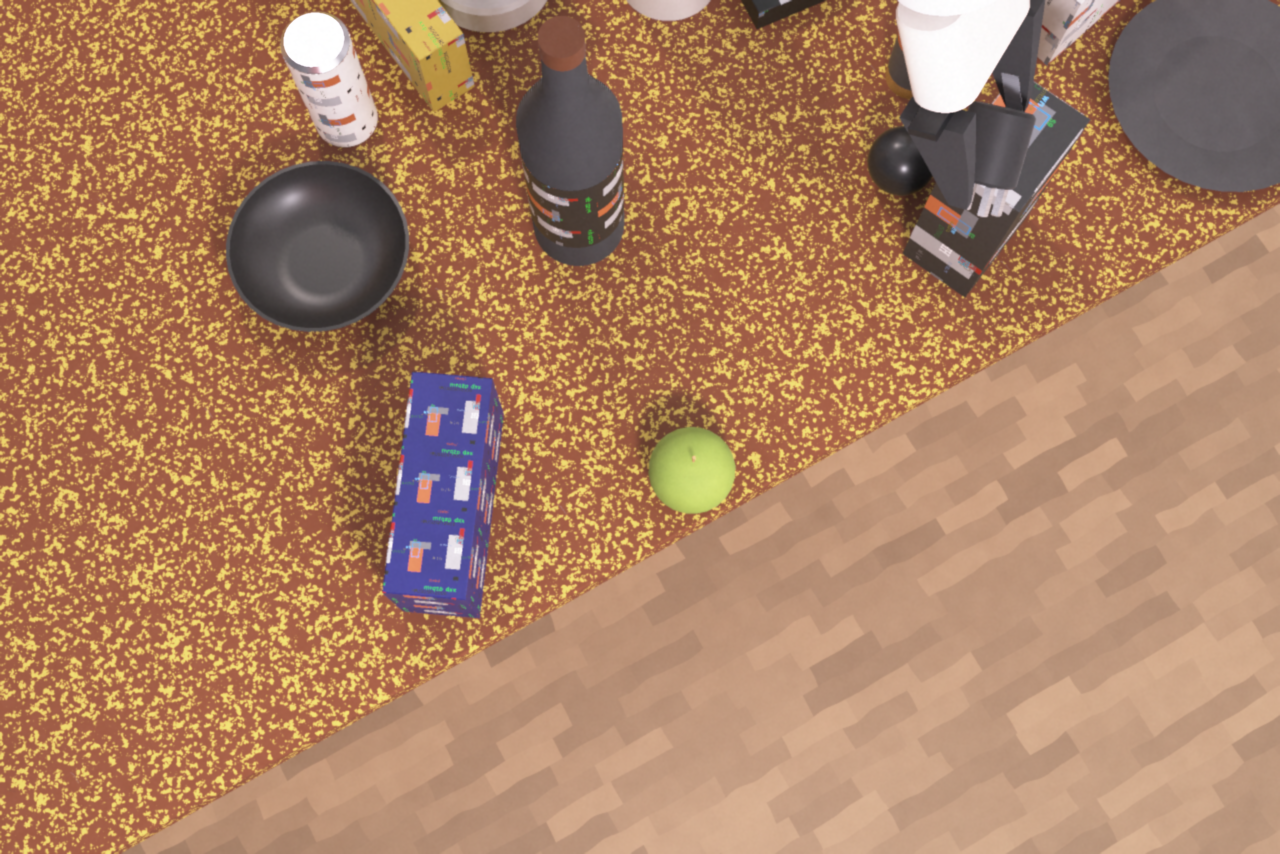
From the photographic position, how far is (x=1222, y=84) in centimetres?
124.5

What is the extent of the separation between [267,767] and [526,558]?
0.25 m

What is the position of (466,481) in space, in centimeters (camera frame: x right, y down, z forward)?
(-12.6, 4.0, 105.5)

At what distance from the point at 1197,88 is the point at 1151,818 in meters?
0.94

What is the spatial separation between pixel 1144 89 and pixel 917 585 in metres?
0.78

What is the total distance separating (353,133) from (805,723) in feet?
3.15

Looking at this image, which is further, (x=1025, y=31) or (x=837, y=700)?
(x=837, y=700)

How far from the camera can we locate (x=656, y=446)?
1.12m

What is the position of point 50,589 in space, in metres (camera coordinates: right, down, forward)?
(-0.459, 0.127, 1.134)

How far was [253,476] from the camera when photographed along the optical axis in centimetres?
115.8

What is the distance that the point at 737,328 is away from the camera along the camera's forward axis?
1.19 metres

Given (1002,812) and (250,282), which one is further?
(1002,812)

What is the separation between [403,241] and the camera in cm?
118.0

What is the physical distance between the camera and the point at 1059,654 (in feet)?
5.99

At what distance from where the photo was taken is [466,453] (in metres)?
1.06

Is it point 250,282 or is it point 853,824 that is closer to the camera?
point 250,282

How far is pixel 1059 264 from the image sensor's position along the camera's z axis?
1206mm
